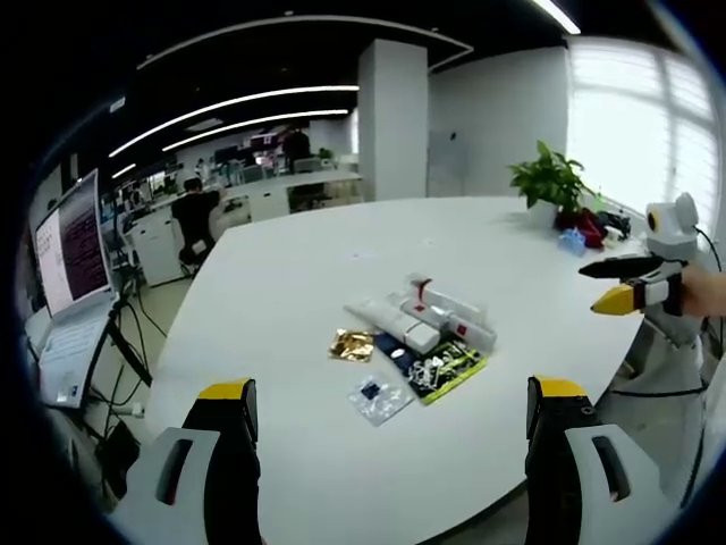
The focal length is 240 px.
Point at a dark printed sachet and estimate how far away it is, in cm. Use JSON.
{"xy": [445, 369], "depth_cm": 30.6}
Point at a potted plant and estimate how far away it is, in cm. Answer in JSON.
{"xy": [553, 182], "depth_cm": 76.6}
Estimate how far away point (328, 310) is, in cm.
43.2
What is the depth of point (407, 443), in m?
0.221
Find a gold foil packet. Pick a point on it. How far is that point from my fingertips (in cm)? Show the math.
Where the fingertips would meet: at (381, 372), depth ≈ 12.4 cm
Gold foil packet: at (351, 345), depth ≈ 35.4 cm
Forward = object depth - fingertip depth = 35.4 - 12.4 = 23.0 cm
Right of the fingertips ≈ -5.1 cm
Down from the fingertips ≈ 5.0 cm
Straight-line distance = √(forward² + right² + down²) = √(23.0² + (-5.1)² + 5.0²) = 24.1 cm
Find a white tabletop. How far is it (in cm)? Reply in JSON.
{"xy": [295, 261], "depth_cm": 60.7}
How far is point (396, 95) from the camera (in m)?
2.193
